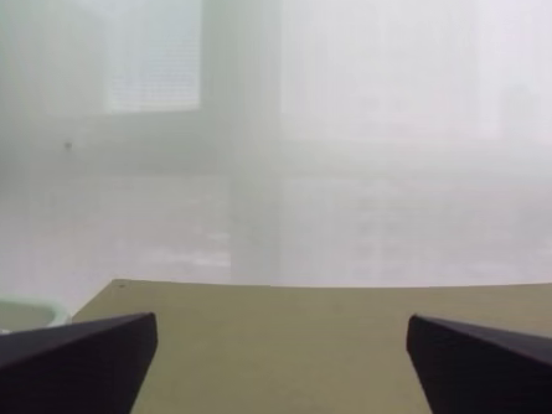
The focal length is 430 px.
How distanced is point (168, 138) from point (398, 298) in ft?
1.409

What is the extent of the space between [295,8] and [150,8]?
0.761 feet

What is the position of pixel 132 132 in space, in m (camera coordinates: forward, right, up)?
(0.665, -0.235, 0.123)

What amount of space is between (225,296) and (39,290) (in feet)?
1.646

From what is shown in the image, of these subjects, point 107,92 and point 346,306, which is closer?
point 346,306

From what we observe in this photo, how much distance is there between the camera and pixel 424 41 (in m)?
0.617

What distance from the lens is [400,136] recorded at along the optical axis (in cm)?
65.3

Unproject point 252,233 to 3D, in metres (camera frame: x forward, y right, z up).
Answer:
(0.692, -0.038, -0.043)

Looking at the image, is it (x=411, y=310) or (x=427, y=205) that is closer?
(x=411, y=310)

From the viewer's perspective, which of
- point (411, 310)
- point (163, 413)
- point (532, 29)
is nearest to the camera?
point (163, 413)

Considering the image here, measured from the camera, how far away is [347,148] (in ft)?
2.168

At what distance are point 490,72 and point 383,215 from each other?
0.304m

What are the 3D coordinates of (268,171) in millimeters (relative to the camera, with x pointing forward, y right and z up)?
(672, -12, 56)

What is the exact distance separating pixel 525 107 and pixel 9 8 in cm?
94.3

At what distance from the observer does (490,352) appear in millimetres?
69

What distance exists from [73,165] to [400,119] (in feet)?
1.804

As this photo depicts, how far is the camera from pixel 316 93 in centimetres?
64.2

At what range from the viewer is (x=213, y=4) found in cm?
61.3

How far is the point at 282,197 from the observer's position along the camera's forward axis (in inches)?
26.78

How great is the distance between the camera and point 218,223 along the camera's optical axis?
69.2 centimetres

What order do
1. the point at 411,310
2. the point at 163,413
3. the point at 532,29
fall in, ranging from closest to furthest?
1. the point at 163,413
2. the point at 411,310
3. the point at 532,29

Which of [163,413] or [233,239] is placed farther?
[233,239]

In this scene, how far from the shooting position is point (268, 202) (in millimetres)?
682
